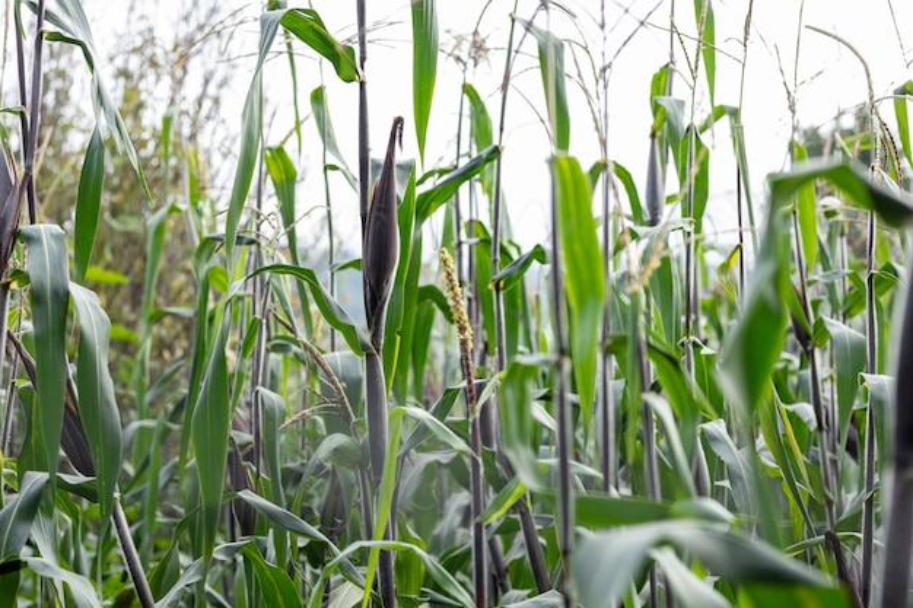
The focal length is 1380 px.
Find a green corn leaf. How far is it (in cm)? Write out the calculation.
Pixel: (581, 273)
Edge pixels: (572, 159), (589, 419)
Apparent size = √((589 − 572)² + (419 − 159)²) = 261 px
Actual size ≈ 30.0 cm
Distance = focal length × actual size ÷ apparent size = 1380 × 30.0 ÷ 261 = 158.6 cm
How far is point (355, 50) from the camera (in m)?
2.260
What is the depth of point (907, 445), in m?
1.412
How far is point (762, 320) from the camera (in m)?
1.390
